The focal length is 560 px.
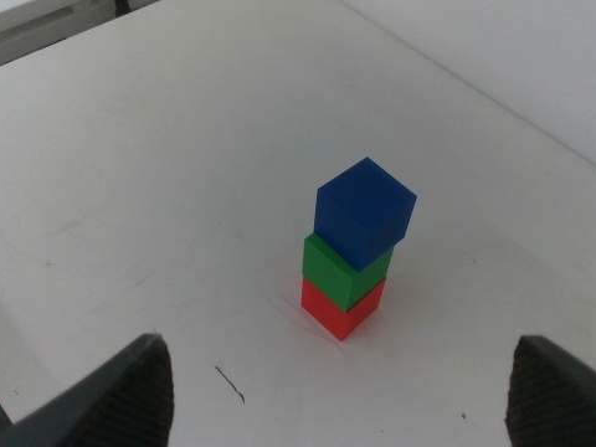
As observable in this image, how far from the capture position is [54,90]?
2.108 ft

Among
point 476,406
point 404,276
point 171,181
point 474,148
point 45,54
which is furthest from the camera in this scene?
point 45,54

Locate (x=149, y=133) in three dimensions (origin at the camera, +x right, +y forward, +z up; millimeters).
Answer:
(-160, 611, 97)

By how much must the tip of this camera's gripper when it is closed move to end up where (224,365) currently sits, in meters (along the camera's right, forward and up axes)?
(-0.071, 0.348, -0.086)

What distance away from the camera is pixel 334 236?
0.402m

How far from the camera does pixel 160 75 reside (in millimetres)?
663

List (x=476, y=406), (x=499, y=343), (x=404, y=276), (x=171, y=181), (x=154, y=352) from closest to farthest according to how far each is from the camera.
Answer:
1. (x=154, y=352)
2. (x=476, y=406)
3. (x=499, y=343)
4. (x=404, y=276)
5. (x=171, y=181)

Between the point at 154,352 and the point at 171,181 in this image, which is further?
the point at 171,181

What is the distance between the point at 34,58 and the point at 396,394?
1.820 feet

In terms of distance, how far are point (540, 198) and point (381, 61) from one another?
254mm

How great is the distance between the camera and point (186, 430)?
17.18 inches

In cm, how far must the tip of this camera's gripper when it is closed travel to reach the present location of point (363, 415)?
35.3

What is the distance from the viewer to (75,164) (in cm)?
58.3

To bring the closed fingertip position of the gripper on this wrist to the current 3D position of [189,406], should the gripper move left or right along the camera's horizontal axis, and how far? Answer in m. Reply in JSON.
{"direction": "left", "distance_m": 0.095}

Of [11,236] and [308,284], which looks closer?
[308,284]

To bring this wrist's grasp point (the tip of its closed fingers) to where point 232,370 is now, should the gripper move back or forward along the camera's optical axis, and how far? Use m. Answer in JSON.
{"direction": "forward", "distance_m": 0.346}

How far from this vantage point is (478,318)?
1.646 ft

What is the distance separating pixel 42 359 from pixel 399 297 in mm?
306

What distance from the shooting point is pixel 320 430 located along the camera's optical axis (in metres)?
0.439

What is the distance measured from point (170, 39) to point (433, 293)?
0.446 metres

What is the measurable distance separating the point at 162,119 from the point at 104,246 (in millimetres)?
168

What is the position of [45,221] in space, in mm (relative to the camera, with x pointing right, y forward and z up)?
(-239, 543, 2)

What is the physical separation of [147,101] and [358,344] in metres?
0.363

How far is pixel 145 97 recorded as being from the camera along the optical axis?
2.103ft

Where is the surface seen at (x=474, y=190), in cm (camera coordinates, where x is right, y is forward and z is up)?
(18.5, 58.3, 3.4)

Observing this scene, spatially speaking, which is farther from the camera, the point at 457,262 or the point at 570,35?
the point at 570,35

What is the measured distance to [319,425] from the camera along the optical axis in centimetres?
44.1
